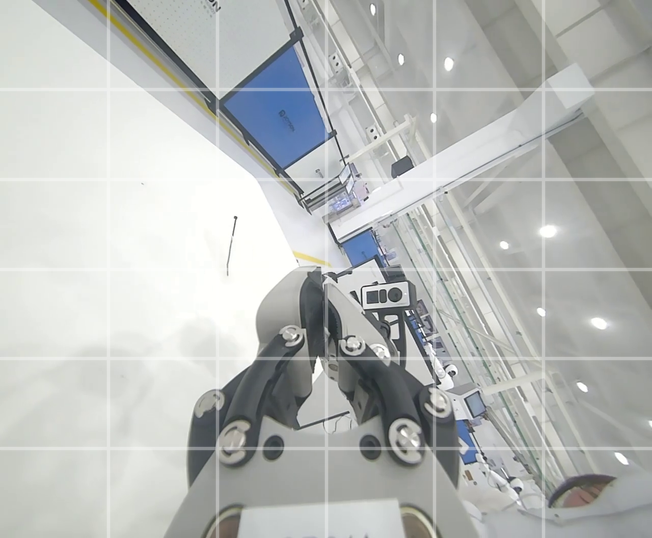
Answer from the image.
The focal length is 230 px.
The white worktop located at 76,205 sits 0.2 metres from the camera.
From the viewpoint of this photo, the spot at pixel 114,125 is 0.3 metres away.
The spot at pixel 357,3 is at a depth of 4.0 metres.
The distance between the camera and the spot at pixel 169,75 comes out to 1.4 metres.
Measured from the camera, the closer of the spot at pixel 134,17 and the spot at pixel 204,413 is the spot at pixel 204,413.
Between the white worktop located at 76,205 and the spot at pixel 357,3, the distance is 6.0 metres.
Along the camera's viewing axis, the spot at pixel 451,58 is 3.0 metres out.
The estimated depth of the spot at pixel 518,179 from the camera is 2.9 metres.
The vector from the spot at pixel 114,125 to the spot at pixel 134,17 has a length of 1.7 metres.
